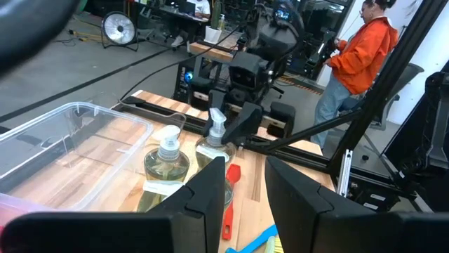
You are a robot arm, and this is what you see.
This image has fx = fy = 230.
Which of the soap bottle at pixel 165,161 or the blue brush at pixel 270,232 is nearest the gripper's fingertips?
The soap bottle.
